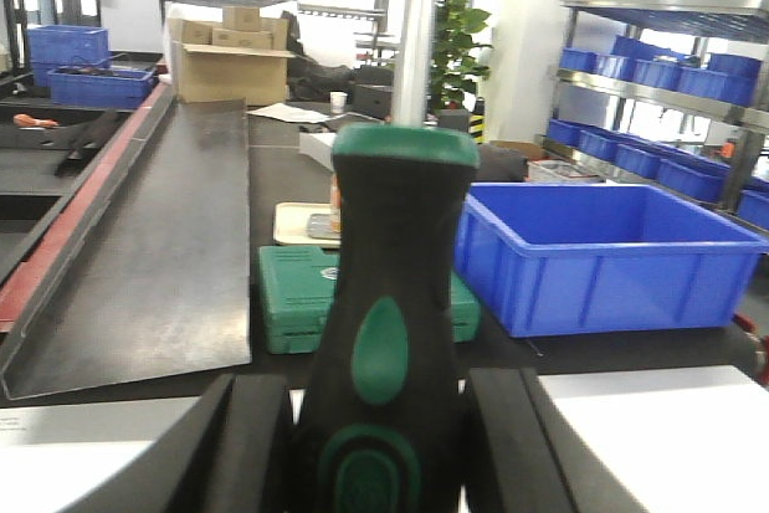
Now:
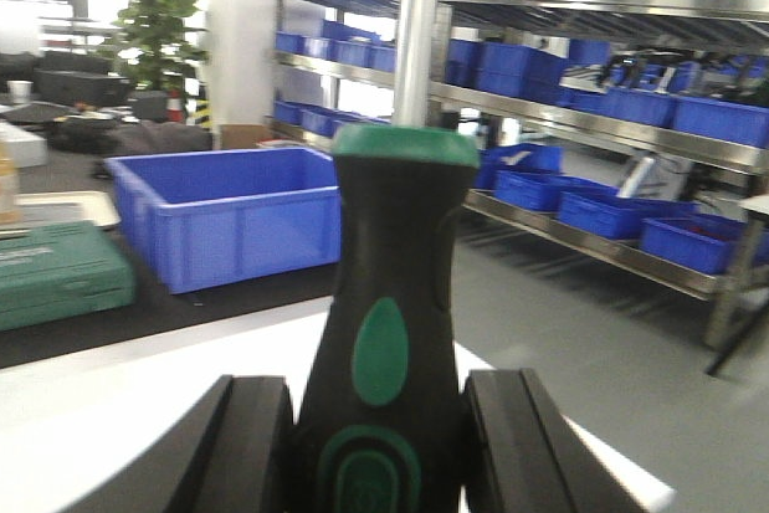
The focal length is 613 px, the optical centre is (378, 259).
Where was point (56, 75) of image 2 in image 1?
[369, 88]
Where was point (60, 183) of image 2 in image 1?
hidden
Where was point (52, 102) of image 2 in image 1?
[363, 113]
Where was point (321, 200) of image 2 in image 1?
[688, 256]
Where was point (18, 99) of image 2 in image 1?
[335, 110]
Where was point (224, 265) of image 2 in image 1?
[568, 314]
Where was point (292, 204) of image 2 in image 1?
[655, 257]
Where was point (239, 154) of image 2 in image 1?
[575, 189]
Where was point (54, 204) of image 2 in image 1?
hidden
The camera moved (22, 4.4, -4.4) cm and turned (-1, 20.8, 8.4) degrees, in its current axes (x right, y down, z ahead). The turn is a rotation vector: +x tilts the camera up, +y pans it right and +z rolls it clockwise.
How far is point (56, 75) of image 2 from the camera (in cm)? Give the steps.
Match in image 1: (369, 88)
Lens distortion: small
Corrected for the turn = (369, 88) rotated by (1, -20.8, -8.4) degrees = (106, 82)
Disparity in x = 106 − 56 = 50 px
Pixels from centre = 106 − 378 = -272 px
Depth = (focal length × move right − pixels from centre × move ahead) ÷ disparity = (613 × 22 − (-272) × (-4.4)) ÷ 50 = (13486 − 1196.8) ÷ 50 = 12289.2 ÷ 50 = 245.8 cm
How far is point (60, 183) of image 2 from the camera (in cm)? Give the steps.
Match in image 1: hidden, so can't triangulate
Depth by eye ≈ 158.1 cm
